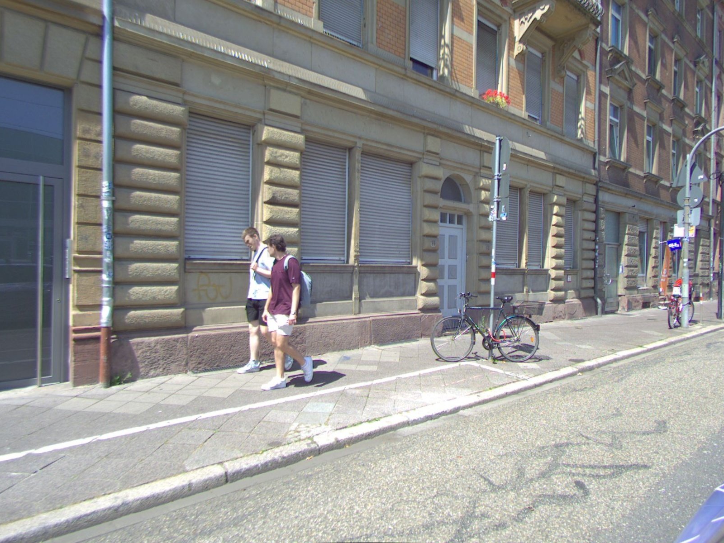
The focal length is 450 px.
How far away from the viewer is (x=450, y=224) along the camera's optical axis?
32.3 ft

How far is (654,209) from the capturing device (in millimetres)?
16736

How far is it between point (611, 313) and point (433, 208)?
8.42 metres

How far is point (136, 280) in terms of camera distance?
557 cm

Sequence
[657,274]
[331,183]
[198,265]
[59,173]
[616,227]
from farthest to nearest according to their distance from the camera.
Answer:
1. [657,274]
2. [616,227]
3. [331,183]
4. [198,265]
5. [59,173]

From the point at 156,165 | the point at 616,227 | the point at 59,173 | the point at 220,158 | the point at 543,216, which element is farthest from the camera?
the point at 616,227

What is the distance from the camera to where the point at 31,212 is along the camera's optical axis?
516 cm

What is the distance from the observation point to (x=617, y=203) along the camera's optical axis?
1460 cm

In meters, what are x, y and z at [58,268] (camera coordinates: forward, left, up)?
(5.27, 3.51, 0.04)

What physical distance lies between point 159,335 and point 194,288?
74cm

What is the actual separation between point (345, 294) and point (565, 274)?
7825 mm

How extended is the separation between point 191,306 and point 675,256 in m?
19.6

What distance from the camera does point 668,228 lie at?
59.0ft

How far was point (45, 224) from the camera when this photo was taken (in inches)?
206

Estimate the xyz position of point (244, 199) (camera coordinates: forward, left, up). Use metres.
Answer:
(6.73, 1.75, 1.03)

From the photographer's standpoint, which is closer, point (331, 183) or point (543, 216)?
point (331, 183)

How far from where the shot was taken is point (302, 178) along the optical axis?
731 cm

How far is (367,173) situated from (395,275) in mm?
1896

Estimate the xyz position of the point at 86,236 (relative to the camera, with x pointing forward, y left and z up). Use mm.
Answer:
(5244, 3184, 391)

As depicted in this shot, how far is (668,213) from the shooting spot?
17.7 m

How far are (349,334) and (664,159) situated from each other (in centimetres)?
1638

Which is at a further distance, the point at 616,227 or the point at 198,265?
the point at 616,227

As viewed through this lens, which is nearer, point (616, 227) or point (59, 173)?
point (59, 173)
